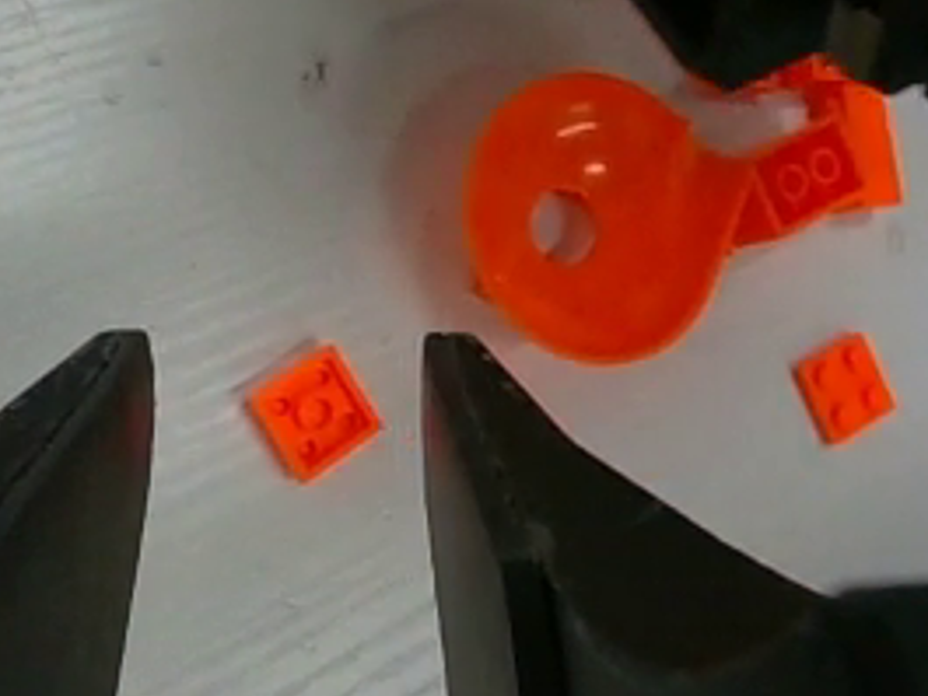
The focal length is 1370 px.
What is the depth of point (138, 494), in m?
0.140
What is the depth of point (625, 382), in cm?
23.9
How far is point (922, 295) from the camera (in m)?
0.266
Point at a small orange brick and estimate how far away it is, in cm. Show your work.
Pixel: (845, 386)
Edge pixels: (826, 347), (863, 431)
Apparent span = √((863 − 826)² + (431 − 347)²) = 92 px
Real span ≈ 1.6 cm
Depth = focal length × real span / apparent span = 1370 × 1.6 / 92 = 23.8 cm
